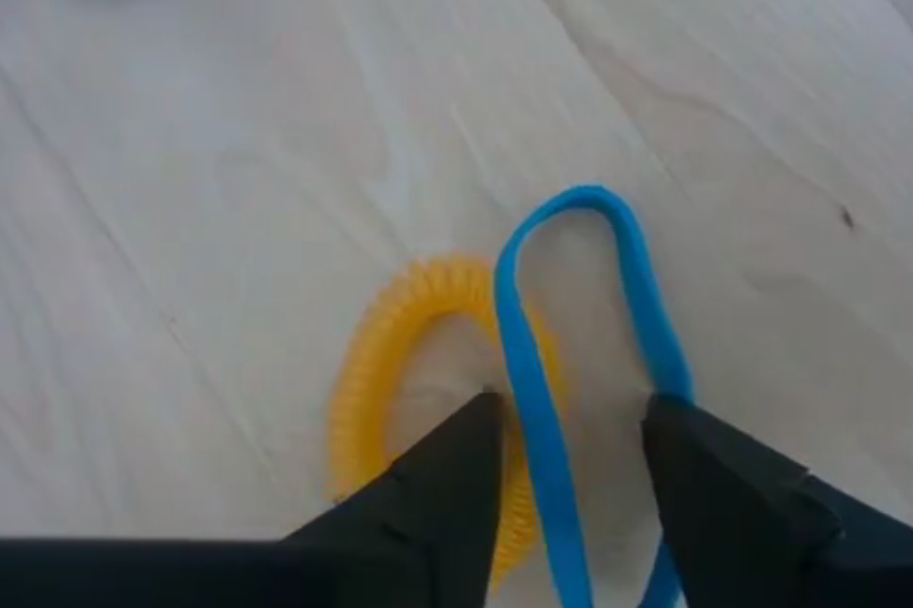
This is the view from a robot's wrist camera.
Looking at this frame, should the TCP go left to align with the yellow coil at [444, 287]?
yes
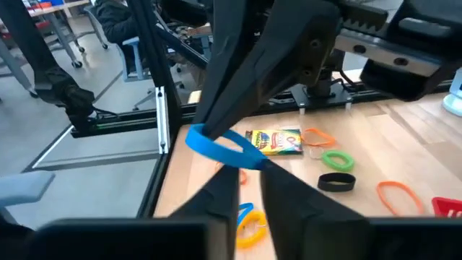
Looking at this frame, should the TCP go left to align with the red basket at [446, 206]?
no
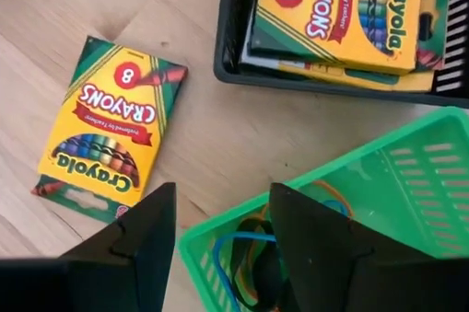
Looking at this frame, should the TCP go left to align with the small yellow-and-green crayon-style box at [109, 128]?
yes
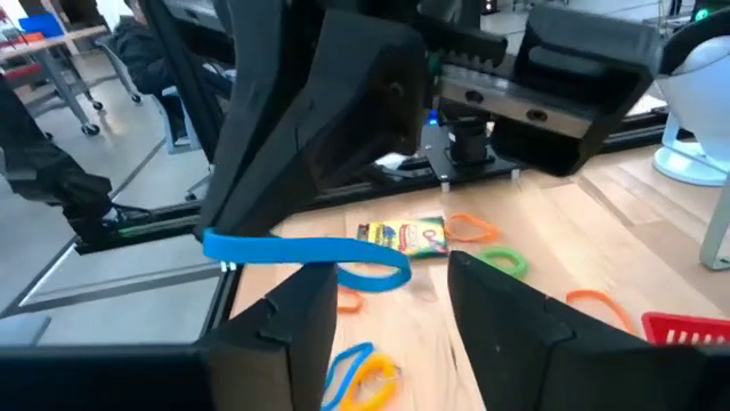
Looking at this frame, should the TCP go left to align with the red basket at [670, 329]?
no
